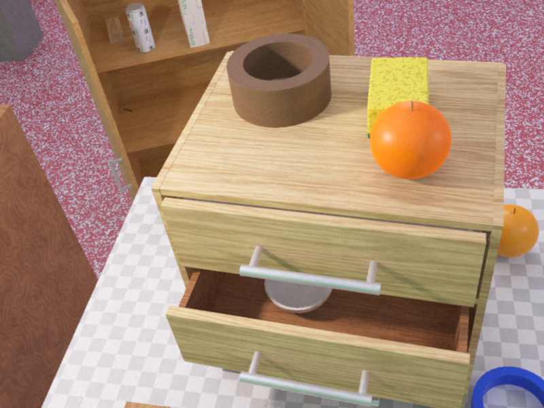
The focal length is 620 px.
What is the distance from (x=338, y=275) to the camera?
0.63m

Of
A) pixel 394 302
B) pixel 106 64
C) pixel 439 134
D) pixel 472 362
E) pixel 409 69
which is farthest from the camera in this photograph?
pixel 106 64

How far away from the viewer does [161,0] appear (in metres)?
1.99

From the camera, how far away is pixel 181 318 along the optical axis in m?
0.66

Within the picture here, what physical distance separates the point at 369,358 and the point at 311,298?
0.16 m

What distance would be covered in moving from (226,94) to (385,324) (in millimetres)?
326

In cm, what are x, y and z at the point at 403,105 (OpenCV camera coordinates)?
(11.9, -8.9, 56.5)

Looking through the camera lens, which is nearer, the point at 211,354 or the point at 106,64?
the point at 211,354

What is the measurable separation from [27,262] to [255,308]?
0.59 m

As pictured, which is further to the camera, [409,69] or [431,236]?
[409,69]

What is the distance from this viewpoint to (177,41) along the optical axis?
6.057 ft

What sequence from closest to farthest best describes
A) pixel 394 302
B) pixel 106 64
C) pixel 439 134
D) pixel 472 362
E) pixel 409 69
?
1. pixel 439 134
2. pixel 409 69
3. pixel 472 362
4. pixel 394 302
5. pixel 106 64

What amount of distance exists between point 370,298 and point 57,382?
17.71 inches

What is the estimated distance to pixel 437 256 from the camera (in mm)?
570

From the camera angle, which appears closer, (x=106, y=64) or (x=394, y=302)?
(x=394, y=302)

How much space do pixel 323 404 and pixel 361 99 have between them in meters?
0.39

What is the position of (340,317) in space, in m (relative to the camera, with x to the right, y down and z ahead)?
(0.081, 0.136, 0.744)

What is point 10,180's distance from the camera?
1.10 meters

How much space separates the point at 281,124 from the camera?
668mm

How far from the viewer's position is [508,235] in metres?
0.88

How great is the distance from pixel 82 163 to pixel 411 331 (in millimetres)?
2007

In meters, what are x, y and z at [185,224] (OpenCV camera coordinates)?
(-0.087, 0.021, 0.634)

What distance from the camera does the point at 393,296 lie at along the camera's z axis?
0.76m
